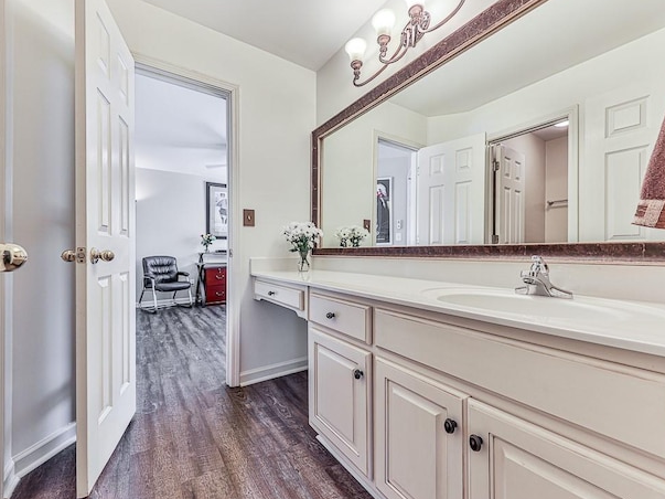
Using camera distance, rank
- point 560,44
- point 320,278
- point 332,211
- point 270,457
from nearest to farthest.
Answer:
point 560,44 < point 270,457 < point 320,278 < point 332,211

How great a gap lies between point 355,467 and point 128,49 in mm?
2289

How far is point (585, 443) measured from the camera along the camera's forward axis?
21.6 inches

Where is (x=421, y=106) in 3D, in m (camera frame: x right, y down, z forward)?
(0.45, -0.71, 1.58)

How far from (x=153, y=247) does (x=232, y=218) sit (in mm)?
3827

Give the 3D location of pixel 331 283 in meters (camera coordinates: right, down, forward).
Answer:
(0.00, 0.15, 1.38)

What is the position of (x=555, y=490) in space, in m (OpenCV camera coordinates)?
(0.43, 0.46, 0.59)

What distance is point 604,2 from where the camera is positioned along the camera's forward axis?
0.97m

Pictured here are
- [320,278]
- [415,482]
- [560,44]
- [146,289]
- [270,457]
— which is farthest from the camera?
[146,289]

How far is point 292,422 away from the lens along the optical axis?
164cm

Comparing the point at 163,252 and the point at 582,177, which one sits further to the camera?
the point at 163,252

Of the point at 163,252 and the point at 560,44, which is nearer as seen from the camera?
the point at 560,44

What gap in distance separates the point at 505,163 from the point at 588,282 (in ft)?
1.78

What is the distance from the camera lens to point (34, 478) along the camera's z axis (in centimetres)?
125

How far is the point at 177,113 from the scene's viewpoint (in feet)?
10.9

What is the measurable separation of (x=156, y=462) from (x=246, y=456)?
0.37 metres

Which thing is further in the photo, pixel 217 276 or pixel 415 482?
pixel 217 276

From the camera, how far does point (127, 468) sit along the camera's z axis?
1290 mm

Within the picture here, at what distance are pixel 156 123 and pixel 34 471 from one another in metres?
3.35

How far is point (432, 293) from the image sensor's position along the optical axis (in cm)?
107

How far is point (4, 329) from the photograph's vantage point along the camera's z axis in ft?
3.80

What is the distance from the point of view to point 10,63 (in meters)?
1.19

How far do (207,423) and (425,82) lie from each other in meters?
2.03
